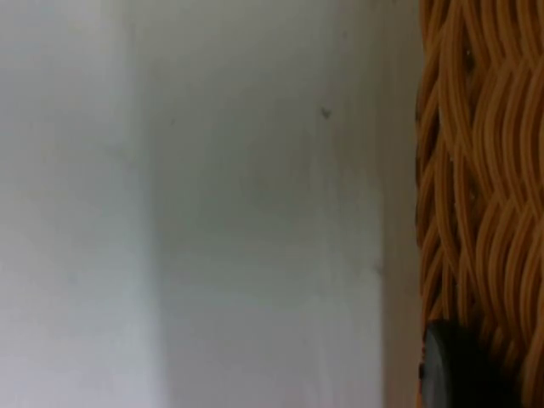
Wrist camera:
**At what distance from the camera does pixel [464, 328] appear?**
11.4 centimeters.

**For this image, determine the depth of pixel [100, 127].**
14.2 centimeters.

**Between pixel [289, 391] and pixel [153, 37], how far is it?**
11.4 centimeters.

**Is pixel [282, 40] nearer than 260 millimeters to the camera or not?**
Yes.

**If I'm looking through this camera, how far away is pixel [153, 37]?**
14.4 centimeters.

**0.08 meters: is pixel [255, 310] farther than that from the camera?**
Yes.

